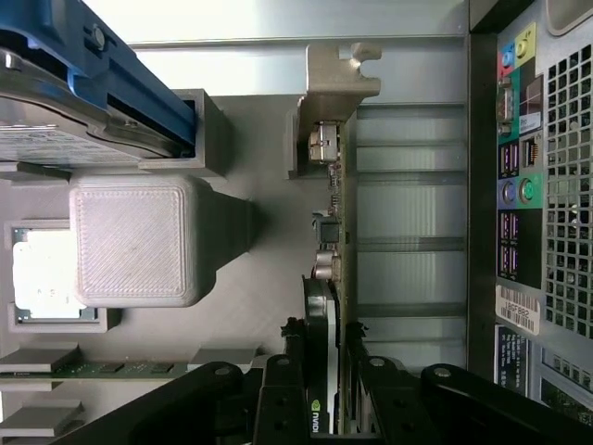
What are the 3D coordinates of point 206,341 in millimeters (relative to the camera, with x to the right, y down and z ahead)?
(-54, 69, 219)

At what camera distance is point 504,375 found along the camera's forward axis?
8.02 inches

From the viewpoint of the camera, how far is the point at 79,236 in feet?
0.249

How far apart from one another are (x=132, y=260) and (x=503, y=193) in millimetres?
188

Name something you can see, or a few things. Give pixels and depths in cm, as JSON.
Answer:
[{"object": "gpu", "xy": [321, 306], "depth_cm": 13.8}]

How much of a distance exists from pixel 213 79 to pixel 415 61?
4.74 inches

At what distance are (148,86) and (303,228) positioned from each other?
0.118 meters

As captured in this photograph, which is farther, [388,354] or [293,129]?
[388,354]

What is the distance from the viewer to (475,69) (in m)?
0.197

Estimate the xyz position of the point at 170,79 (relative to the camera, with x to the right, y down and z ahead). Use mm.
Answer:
(-75, -89, 219)

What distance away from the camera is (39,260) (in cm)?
20.3

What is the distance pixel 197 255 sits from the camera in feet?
0.254

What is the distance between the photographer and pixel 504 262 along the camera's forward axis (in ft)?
0.633

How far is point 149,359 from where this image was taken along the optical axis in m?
0.220

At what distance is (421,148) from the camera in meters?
0.216

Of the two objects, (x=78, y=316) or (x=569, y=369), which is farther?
(x=78, y=316)

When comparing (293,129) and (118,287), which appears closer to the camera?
(118,287)

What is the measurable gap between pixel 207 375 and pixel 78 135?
0.302 feet
